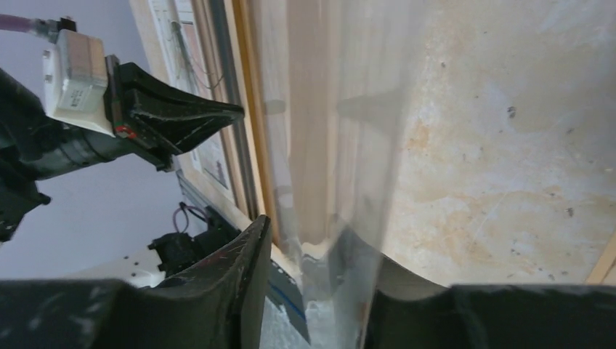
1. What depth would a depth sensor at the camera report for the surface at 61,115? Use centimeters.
Its depth is about 22.1 centimeters.
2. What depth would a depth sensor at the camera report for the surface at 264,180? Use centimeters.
Its depth is about 40.4 centimeters.
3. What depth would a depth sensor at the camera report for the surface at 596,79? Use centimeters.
Its depth is about 12.8 centimeters.
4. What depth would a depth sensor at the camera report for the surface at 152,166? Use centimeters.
Its depth is about 82.4 centimeters.
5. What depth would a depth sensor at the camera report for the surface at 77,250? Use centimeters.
Its depth is about 77.0 centimeters.
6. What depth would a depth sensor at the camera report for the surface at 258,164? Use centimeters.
Its depth is about 39.0 centimeters.
